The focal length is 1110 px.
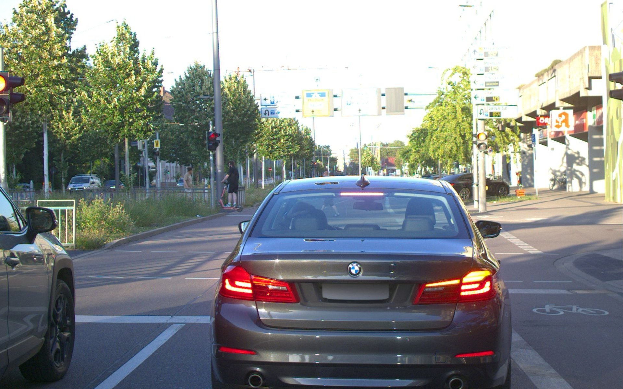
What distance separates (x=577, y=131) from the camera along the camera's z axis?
207ft

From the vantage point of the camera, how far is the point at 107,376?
823 cm

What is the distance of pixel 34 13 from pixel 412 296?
22975 millimetres

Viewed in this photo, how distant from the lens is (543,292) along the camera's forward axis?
1410 centimetres

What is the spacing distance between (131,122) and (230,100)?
17.1 metres

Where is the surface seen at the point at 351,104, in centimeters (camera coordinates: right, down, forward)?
(289, -587, 7618)

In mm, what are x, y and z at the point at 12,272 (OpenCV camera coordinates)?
(-1727, 471, 6461)

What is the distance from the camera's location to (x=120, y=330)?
10.7 meters

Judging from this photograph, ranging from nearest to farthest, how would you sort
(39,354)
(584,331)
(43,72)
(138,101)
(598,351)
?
(39,354) < (598,351) < (584,331) < (43,72) < (138,101)

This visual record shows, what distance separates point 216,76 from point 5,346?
156 feet

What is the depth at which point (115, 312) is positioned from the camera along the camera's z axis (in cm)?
1201

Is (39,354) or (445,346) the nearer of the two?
(445,346)

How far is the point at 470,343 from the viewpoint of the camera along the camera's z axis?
19.9 feet

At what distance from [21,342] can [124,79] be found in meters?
30.1

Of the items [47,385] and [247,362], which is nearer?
[247,362]

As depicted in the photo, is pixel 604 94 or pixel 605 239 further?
pixel 604 94

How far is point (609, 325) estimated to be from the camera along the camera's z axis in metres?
11.1

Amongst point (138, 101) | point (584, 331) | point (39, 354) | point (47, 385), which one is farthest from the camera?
point (138, 101)

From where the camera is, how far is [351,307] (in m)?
6.11

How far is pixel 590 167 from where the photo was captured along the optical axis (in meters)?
63.3

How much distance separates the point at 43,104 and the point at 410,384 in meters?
23.4

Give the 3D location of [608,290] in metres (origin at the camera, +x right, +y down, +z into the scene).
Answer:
(3.91, 1.30, 14.54)

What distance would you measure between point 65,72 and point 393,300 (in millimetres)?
22658
